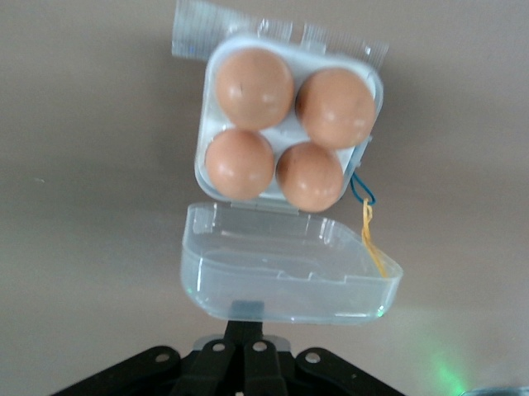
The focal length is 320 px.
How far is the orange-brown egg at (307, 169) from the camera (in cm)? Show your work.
Real span ≈ 4.5 cm
Opposite edges: (295, 145), (326, 208)
Span in the image = √((326 − 295)² + (208 − 145)²) = 70 px
Distance from the camera = focal length × real span / span in the image = 320 × 4.5 / 70 = 20.6 cm
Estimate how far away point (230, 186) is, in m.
0.191
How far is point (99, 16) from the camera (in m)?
0.174
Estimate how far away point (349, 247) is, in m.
0.255
